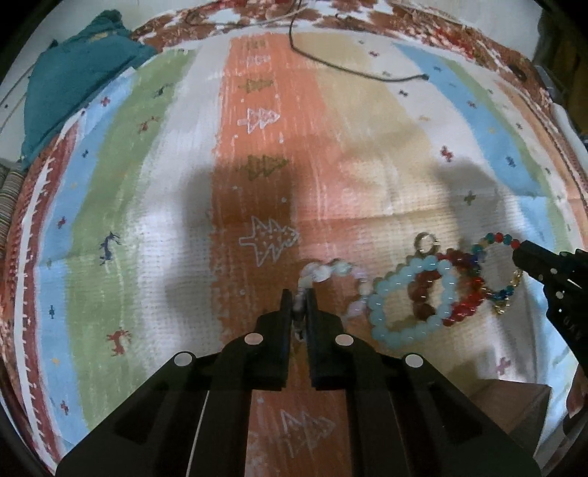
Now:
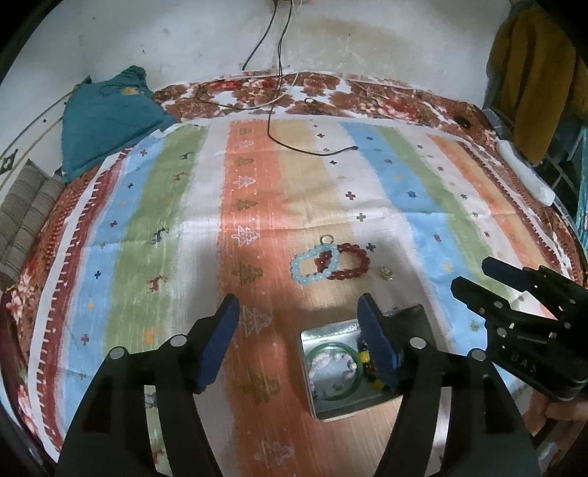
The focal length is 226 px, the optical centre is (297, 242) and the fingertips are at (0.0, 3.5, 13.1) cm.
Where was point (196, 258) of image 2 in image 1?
[173, 299]
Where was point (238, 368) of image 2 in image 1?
out of view
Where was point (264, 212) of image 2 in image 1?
[305, 183]
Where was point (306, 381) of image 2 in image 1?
out of view
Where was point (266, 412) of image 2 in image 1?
out of view
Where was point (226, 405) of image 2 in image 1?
out of view
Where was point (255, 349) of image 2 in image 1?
[310, 473]
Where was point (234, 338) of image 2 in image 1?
[271, 462]
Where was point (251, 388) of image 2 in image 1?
out of view
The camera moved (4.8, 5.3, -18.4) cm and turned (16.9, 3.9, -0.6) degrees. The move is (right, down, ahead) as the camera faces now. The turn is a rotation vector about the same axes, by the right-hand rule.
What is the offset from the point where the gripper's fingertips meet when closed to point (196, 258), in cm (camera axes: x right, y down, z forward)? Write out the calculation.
In image 1: (173, 299)
Lens distortion: large, but it mostly cancels out here
Without the rotation = (173, 299) rotated by (-16.9, -3.9, 0.6) degrees = (132, 381)
Disparity in y = 381 - 258 = 123 px
Pixels from centre = 381 - 242 = 139 px
Depth = (focal length * move down - pixels from centre * move ahead) / disparity = (226 * 5.3 - 139 * (-18.4)) / 123 = (1197.8 - (-2557.6)) / 123 = 3755.4 / 123 = 30.5 cm
Right of the camera ~ -14.8 cm
Down from the camera ~ 2.5 cm
From the fingertips = (right, down, depth) - fingertips = (-14.8, 2.5, 30.5) - (0.0, 3.5, 13.1) = (-14.8, -1.0, 17.4) cm
If I closed now, would that point be between the fingertips? no
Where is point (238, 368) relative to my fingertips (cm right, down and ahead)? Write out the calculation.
In image 1: out of view, so can't triangulate
Depth by eye ~ 21.4 cm
Right of the camera ~ -6.6 cm
Down from the camera ~ 14.0 cm
From the fingertips = (right, down, depth) - fingertips = (-6.6, 14.0, 21.4) - (0.0, 3.5, 13.1) = (-6.6, 10.5, 8.3) cm
If I closed now, would that point be between the fingertips? no
